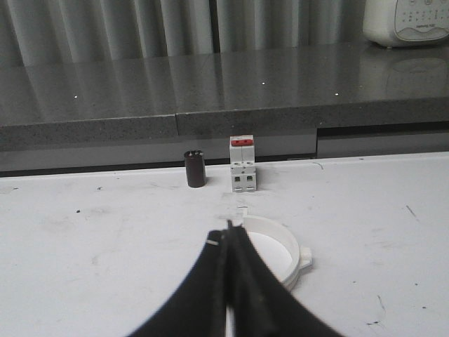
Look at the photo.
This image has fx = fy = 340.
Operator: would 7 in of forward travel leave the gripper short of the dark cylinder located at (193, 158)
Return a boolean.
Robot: true
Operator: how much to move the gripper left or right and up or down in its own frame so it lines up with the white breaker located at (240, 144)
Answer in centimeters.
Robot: 2.1 cm to the right and 7.9 cm down
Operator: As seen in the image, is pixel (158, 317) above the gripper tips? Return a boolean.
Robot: false
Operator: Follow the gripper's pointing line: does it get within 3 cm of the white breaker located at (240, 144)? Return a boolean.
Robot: false
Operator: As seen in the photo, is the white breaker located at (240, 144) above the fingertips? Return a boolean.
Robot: true
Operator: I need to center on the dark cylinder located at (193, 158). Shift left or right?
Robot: left
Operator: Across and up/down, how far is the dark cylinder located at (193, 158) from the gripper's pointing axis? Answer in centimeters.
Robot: 4.7 cm to the left and 10.4 cm down
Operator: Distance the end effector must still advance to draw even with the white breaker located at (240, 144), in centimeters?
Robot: 36.9 cm
